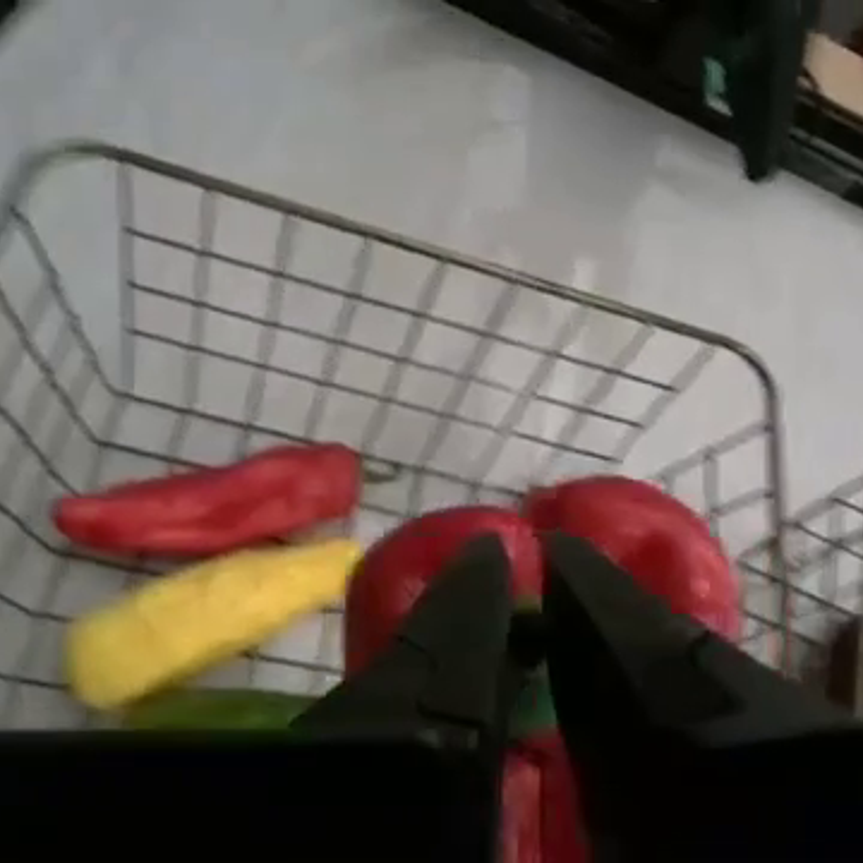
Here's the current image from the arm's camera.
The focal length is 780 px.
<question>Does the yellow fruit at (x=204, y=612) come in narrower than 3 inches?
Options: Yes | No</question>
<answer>Yes</answer>
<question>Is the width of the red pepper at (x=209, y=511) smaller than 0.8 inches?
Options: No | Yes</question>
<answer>No</answer>
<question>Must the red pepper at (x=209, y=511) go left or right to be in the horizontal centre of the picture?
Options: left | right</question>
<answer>right</answer>
